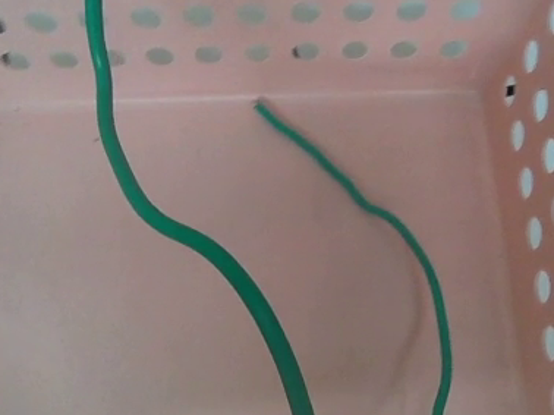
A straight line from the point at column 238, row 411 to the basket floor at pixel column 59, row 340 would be 5.5cm long.
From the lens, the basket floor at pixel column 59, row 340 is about 16.6cm away.
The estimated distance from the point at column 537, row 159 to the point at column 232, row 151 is 9.1cm.
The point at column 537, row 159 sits 15.8cm from the camera.
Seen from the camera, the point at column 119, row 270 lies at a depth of 17.3cm.
